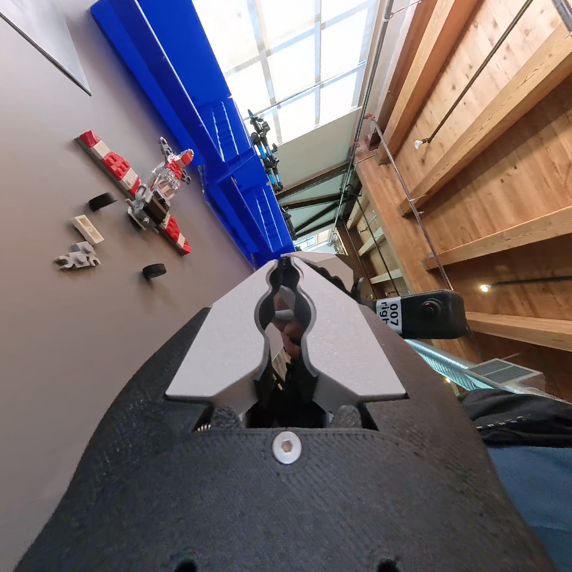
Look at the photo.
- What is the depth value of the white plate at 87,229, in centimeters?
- 13.4cm.
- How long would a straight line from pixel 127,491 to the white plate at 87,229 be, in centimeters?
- 14.0cm.
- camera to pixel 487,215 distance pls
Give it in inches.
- 127.8in.
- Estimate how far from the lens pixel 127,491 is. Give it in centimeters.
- 4.4cm.
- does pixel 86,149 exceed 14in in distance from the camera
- Nope.
